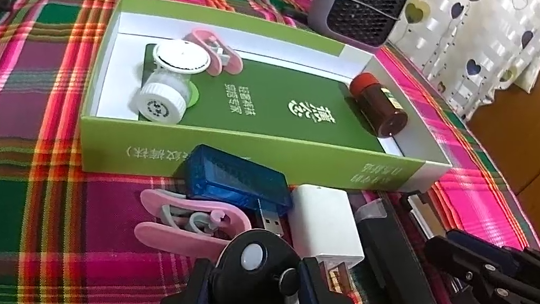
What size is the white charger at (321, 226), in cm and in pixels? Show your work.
Real span: about 4.3 cm
Endpoints: (310, 184), (333, 267)
Apparent span = sqrt((333 - 310)^2 + (267 - 184)^2) = 86 px
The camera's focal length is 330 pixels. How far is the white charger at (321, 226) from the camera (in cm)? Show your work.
Depth = focal length * real span / apparent span = 330 * 4.3 / 86 = 16.5 cm
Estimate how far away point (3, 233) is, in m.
0.109
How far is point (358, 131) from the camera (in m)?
0.250
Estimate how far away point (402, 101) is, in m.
0.256
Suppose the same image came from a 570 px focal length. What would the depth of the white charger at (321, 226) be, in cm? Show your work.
Depth = focal length * real span / apparent span = 570 * 4.3 / 86 = 28.5 cm
